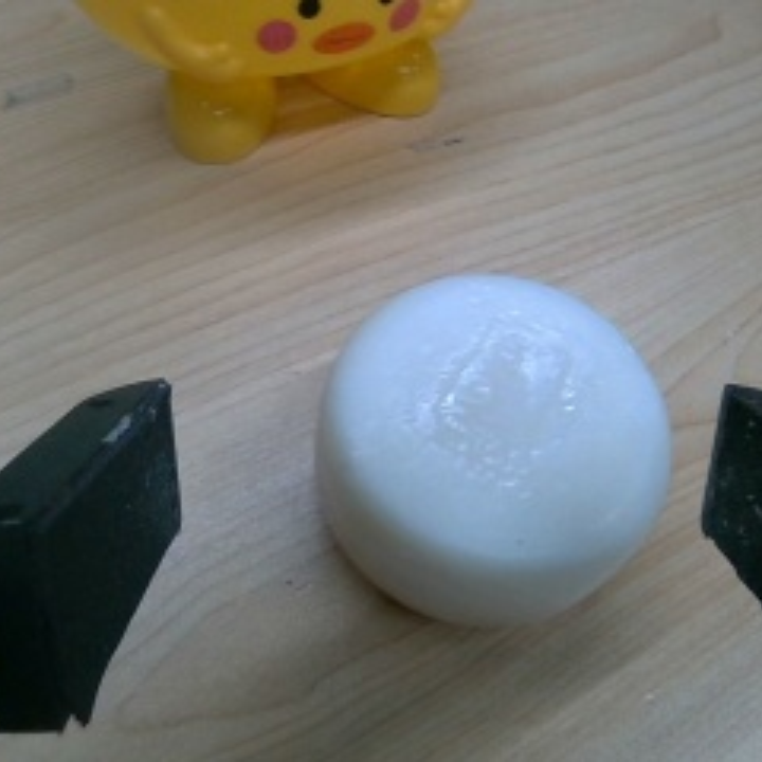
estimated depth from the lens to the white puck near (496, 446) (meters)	0.12
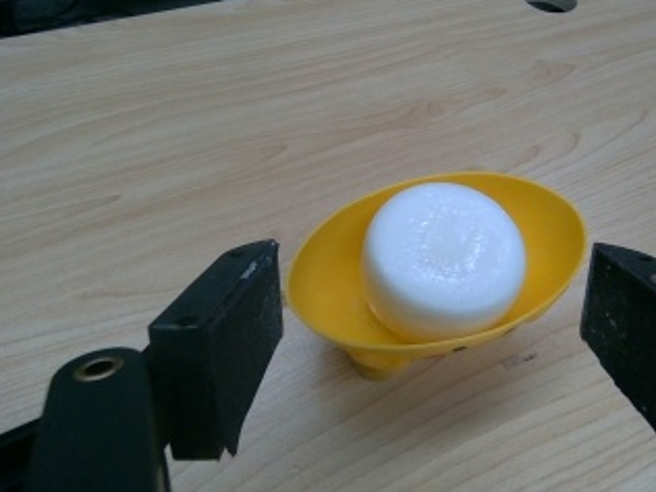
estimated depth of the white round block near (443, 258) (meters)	0.17
